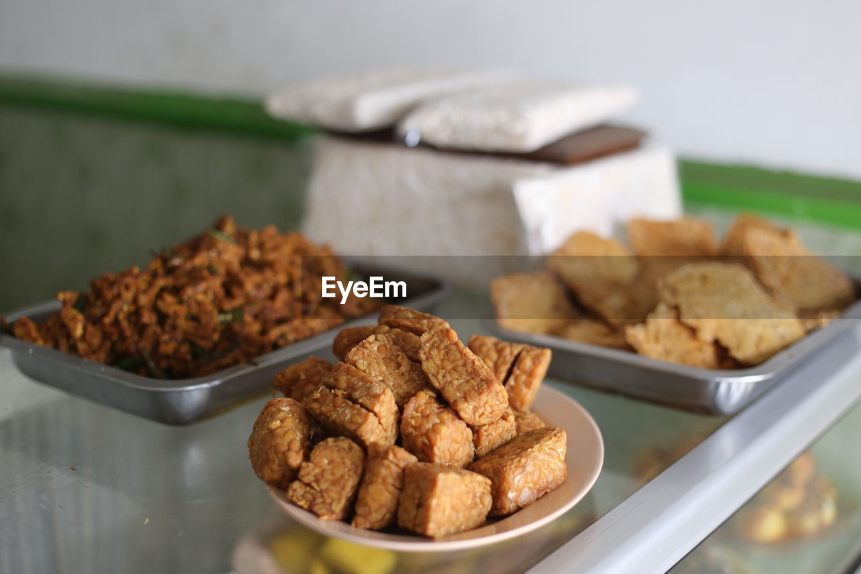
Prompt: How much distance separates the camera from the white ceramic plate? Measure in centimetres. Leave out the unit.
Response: 63

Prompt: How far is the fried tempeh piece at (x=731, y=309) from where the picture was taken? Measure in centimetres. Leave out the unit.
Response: 81

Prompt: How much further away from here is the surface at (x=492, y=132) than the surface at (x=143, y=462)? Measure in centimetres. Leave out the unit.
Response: 23

